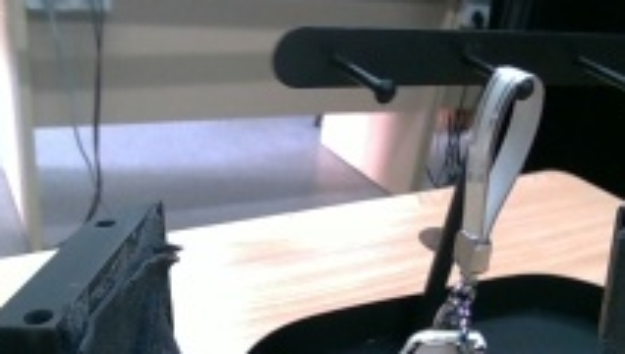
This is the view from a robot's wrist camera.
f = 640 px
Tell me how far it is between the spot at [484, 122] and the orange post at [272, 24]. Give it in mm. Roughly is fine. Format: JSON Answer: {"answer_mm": null}
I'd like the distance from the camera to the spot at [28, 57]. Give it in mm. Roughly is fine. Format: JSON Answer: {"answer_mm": 1426}
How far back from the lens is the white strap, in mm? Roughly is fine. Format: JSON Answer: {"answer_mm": 268}
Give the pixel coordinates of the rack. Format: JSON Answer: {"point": [484, 54]}
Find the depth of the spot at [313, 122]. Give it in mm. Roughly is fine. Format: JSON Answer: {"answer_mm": 2799}
